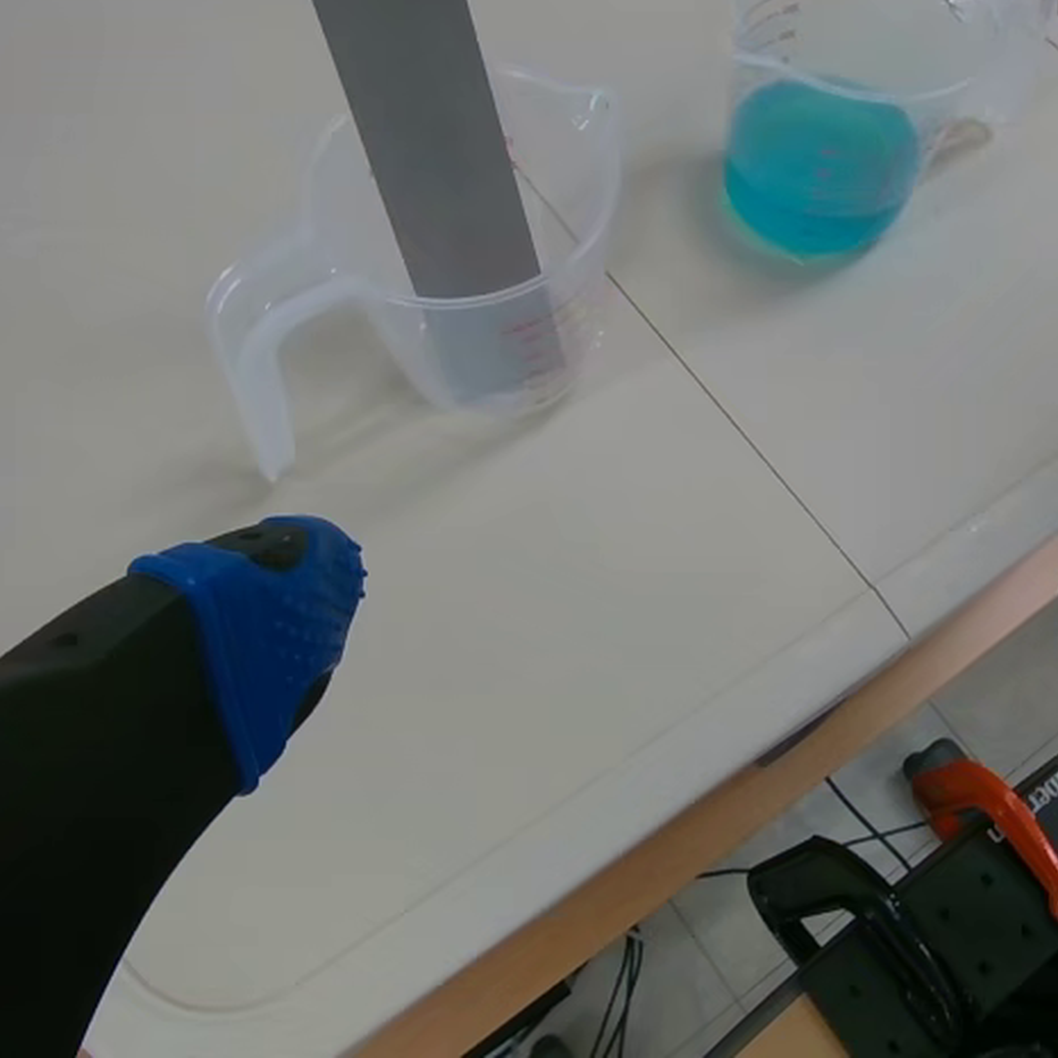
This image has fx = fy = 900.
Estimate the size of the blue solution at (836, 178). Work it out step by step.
Actual size ~ 7.1 cm
Opposite edges: (730, 152), (906, 195)
Size in the image = sqrt((906 - 730)**2 + (195 - 152)**2) = 181 px
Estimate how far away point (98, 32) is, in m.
0.39
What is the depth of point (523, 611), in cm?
29.3
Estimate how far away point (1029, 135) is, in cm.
39.3
